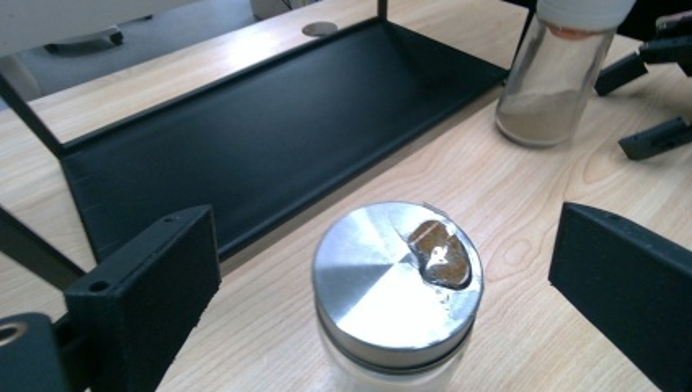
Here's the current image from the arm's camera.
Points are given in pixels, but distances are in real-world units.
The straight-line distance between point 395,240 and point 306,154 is 0.16 metres.
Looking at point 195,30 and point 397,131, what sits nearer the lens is point 397,131.
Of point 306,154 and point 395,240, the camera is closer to point 395,240.
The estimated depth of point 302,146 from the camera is 0.26 metres.
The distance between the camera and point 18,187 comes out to 0.25 metres.
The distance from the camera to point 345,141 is 0.26 metres.
